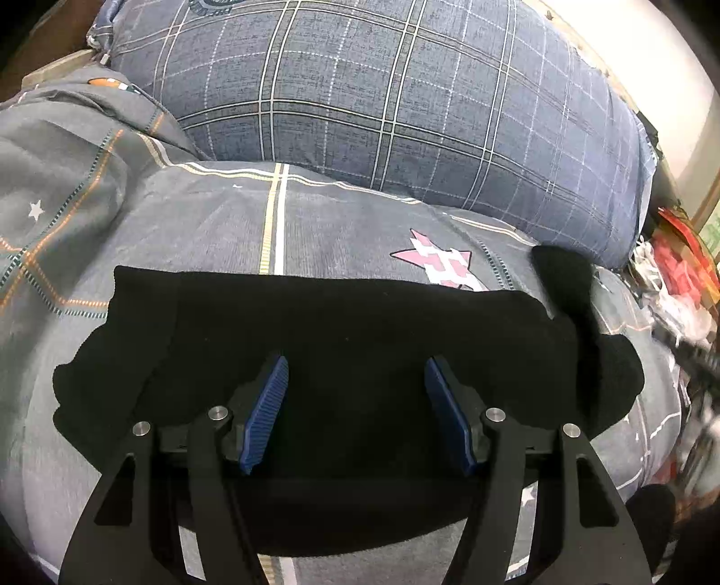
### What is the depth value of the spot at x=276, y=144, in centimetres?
30.3 centimetres

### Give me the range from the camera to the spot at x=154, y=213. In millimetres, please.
202 millimetres

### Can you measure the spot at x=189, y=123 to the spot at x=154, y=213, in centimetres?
15.4 centimetres

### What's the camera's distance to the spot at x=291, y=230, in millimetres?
224 millimetres

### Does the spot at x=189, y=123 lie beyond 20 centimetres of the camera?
yes

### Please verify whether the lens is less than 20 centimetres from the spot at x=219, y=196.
no

